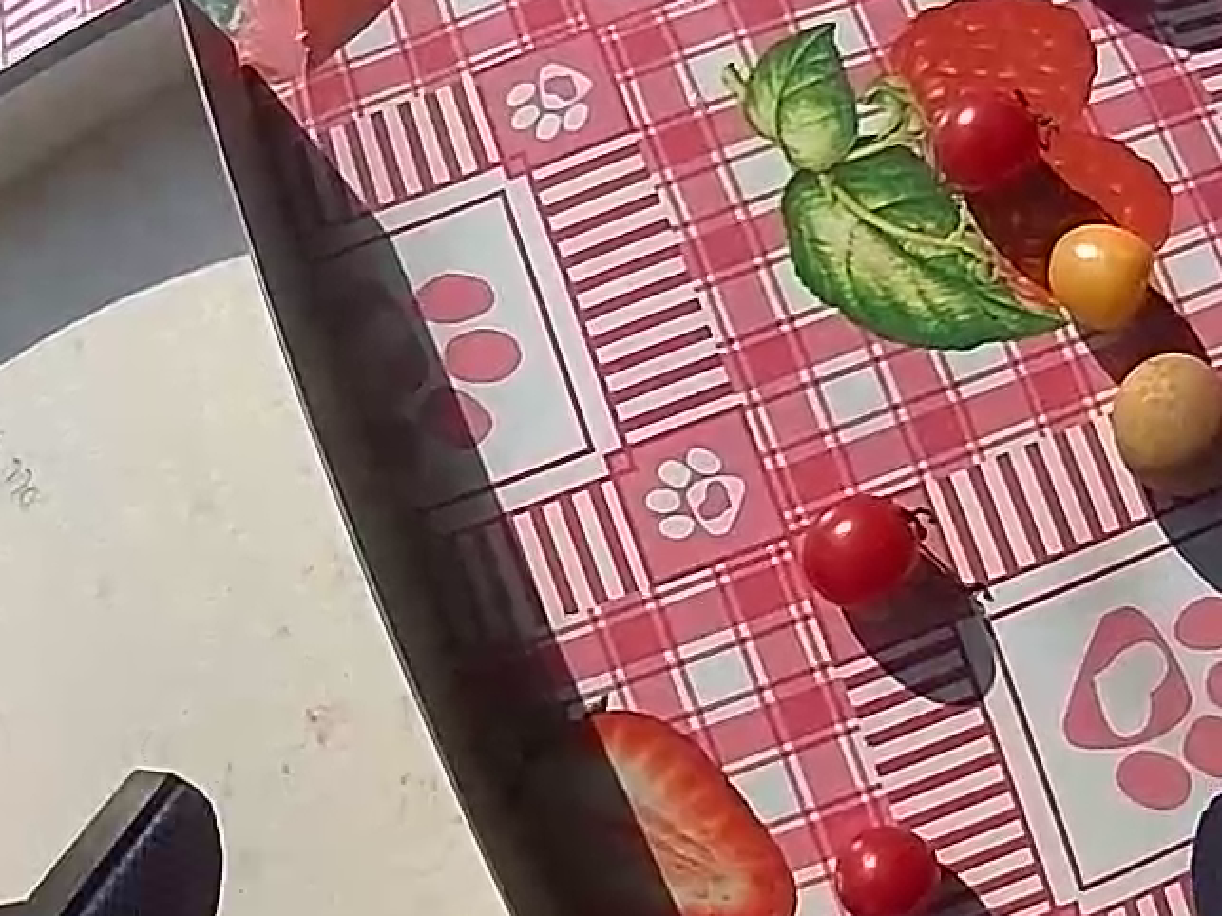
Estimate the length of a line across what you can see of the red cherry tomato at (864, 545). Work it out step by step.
Actual size ≈ 2.3 cm
Edge pixels: (817, 593), (902, 508)
Size in pixels = sqrt((902 - 817)^2 + (593 - 508)^2) = 120 px
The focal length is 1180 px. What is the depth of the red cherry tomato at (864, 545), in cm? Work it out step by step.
Depth = focal length * actual size / size in pixels = 1180 * 2.3 / 120 = 22.6 cm
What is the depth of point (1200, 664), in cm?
22.9
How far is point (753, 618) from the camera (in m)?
0.236
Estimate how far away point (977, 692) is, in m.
0.231
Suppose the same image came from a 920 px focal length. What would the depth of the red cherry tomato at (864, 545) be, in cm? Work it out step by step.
Depth = focal length * actual size / size in pixels = 920 * 2.3 / 120 = 17.6 cm
